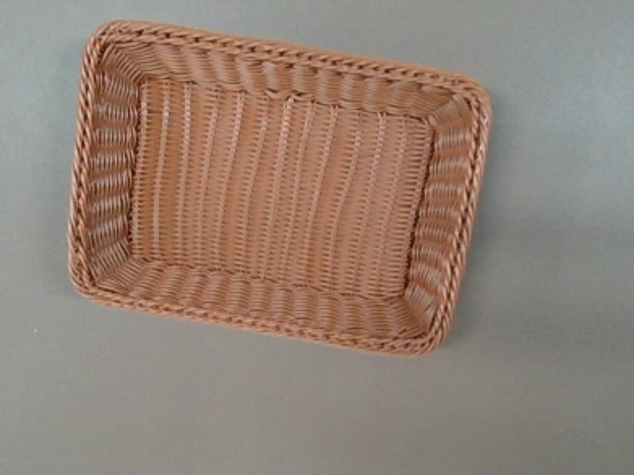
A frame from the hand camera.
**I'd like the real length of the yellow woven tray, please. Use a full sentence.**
Based on the photo, the length of the yellow woven tray is estimated at 34.5 centimetres.

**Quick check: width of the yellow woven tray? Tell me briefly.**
The yellow woven tray is approximately 24.1 centimetres in width.

